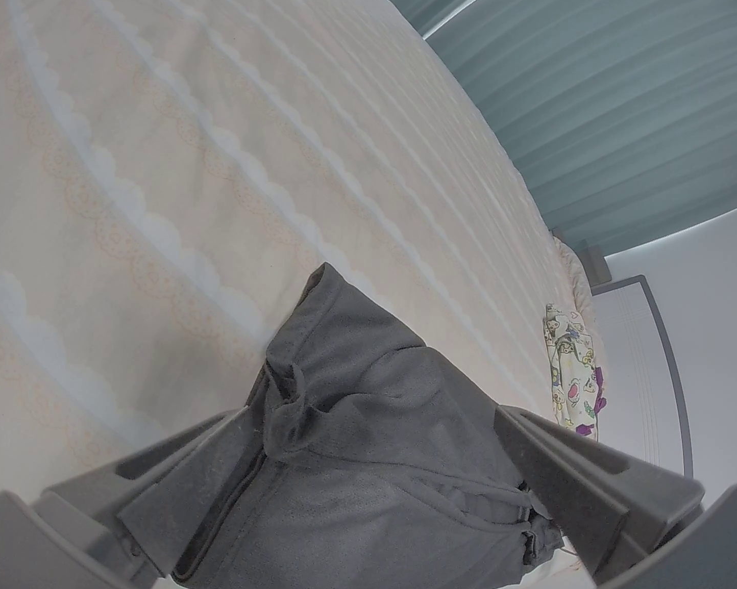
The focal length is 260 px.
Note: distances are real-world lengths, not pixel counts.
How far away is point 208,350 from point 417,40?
1150 millimetres

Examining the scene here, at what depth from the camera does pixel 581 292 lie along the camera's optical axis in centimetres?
106.4

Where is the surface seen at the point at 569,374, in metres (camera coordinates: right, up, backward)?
(0.469, -0.191, -0.518)

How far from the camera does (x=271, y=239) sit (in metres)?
0.161

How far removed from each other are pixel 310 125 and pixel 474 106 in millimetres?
1048

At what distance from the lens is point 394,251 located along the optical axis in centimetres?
24.5

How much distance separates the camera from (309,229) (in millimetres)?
184

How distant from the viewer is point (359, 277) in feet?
0.672

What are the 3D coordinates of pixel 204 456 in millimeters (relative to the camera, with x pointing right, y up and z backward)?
(-48, -48, -63)

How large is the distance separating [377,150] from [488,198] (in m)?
0.361

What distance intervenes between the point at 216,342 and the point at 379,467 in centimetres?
11.9

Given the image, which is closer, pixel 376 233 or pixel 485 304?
pixel 376 233

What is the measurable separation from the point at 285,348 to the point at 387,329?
0.074 metres

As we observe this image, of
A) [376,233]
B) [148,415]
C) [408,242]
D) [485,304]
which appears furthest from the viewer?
[485,304]

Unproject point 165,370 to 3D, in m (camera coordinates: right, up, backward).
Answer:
(-0.093, -0.036, -0.102)

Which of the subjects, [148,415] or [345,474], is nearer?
[148,415]

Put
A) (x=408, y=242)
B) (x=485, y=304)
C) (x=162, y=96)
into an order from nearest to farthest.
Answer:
(x=162, y=96)
(x=408, y=242)
(x=485, y=304)

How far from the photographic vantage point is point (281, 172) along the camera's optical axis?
0.584 ft

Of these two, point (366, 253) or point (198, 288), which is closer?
point (198, 288)

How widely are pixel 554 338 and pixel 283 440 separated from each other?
2.192 ft

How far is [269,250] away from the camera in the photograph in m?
0.158

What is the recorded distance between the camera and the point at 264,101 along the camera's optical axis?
182 millimetres

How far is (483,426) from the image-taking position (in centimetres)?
22.5
